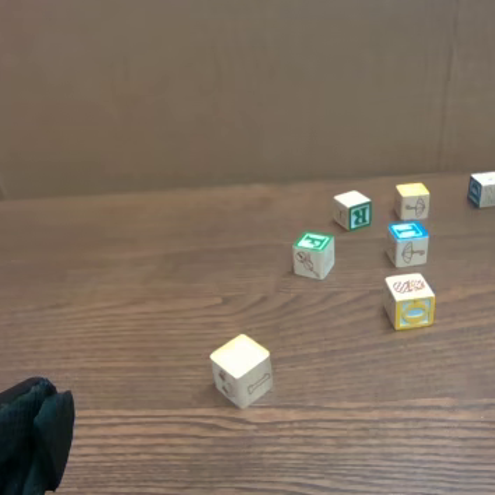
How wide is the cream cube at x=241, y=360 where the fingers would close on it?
About 0.041m
